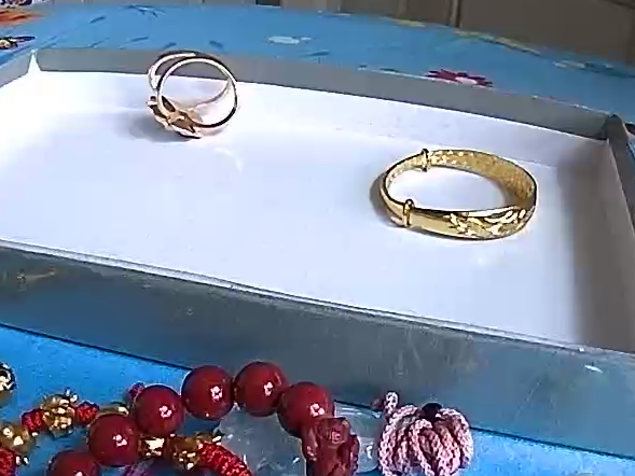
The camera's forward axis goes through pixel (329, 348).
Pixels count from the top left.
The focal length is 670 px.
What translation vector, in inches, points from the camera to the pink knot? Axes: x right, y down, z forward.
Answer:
(0.7, 0.9, 5.5)
